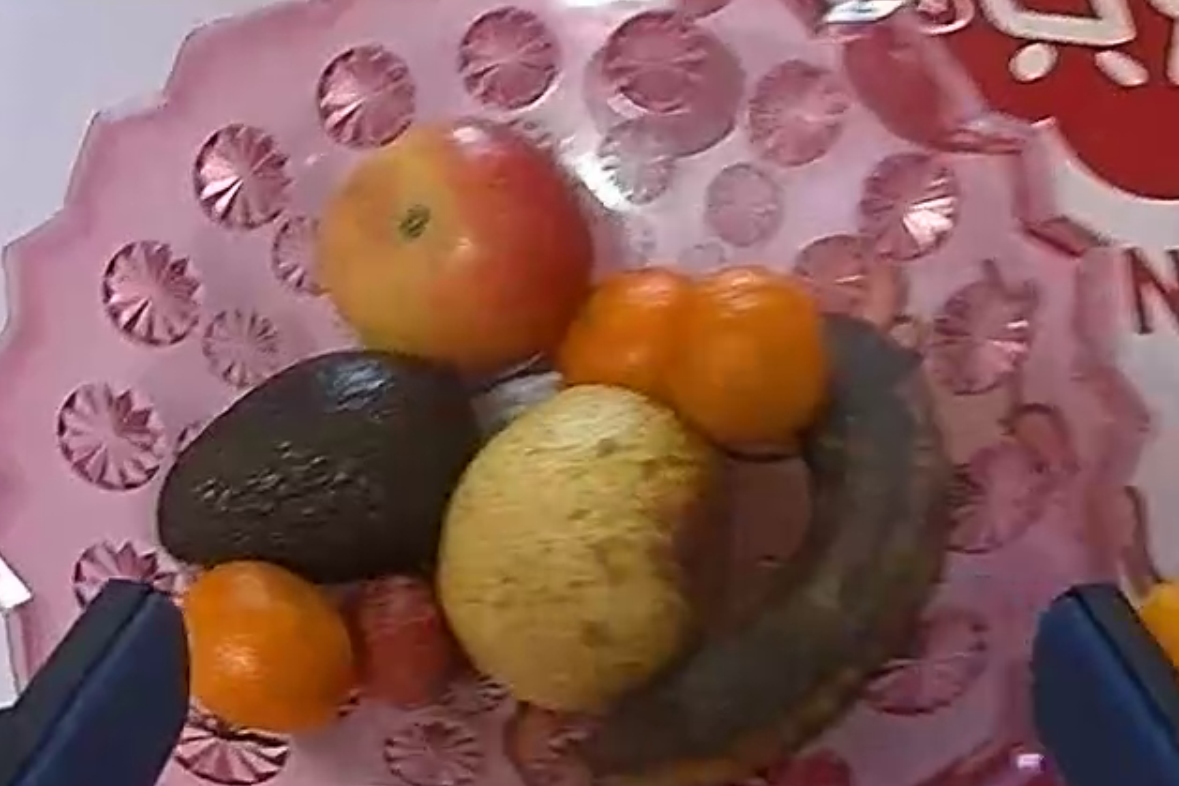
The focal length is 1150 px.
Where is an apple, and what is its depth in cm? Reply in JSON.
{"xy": [456, 246], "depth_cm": 27.9}
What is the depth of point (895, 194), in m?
0.302
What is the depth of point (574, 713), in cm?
24.0
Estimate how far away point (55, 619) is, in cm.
23.0
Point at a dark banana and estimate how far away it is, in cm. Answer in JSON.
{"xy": [850, 518], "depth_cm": 24.0}
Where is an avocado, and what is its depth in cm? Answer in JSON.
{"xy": [315, 462], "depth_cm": 25.1}
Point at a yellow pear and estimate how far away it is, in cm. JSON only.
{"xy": [587, 546], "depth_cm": 22.9}
